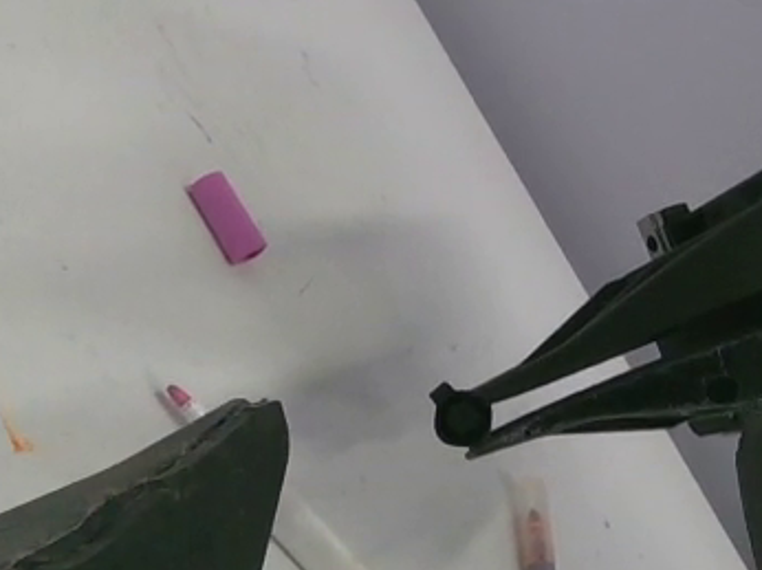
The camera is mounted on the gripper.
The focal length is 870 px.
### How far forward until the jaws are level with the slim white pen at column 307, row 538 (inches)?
Approximately 1.0 inches

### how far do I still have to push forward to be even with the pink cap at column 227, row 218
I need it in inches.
Approximately 4.9 inches

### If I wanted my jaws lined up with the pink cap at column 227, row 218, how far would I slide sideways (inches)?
3.7 inches to the left

